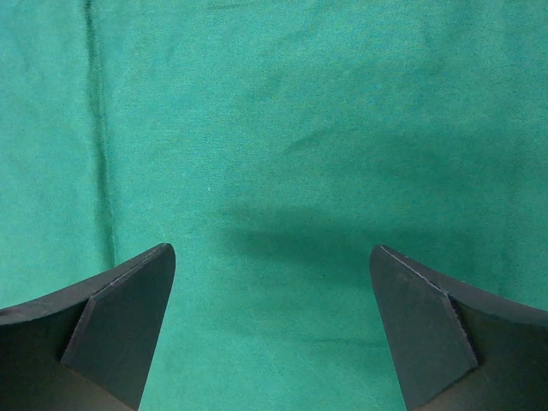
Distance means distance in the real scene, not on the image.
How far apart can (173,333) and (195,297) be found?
0.032 meters

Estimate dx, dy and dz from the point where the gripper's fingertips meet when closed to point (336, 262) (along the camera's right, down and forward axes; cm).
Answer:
(3.8, 1.3, 3.4)

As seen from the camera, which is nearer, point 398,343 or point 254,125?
point 398,343

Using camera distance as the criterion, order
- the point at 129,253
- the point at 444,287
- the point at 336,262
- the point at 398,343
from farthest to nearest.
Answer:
the point at 129,253
the point at 336,262
the point at 398,343
the point at 444,287

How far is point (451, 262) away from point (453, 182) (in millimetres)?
41

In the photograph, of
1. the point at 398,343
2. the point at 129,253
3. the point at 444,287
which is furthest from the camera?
the point at 129,253

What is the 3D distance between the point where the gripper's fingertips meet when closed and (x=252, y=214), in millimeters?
43

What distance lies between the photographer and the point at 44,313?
7.2cm

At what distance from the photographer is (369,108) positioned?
0.543ft

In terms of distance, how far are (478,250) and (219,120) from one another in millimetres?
149

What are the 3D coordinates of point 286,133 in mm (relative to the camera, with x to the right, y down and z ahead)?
(7, -37, 177)

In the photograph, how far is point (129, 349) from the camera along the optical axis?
4.12 inches

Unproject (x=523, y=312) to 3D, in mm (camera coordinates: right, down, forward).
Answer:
(54, 23, 71)

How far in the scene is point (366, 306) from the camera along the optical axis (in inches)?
7.24

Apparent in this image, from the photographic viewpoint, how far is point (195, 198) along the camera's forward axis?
195 mm

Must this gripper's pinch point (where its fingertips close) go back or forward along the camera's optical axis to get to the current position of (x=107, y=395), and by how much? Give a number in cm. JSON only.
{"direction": "back", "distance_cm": 5.8}

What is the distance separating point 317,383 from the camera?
19.9cm

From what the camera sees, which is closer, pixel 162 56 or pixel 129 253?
pixel 162 56

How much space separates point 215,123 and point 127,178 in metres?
0.066

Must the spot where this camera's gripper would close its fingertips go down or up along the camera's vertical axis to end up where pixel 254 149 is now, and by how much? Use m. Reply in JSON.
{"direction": "up", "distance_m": 0.048}

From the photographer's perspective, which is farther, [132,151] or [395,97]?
[132,151]

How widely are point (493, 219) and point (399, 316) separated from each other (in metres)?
0.087

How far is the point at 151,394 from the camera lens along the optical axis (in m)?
0.228

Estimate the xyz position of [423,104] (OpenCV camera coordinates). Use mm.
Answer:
(72, -48, 160)

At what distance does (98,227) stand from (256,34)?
0.150 metres

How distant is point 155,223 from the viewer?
20.4cm

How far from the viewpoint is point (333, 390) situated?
19.7cm
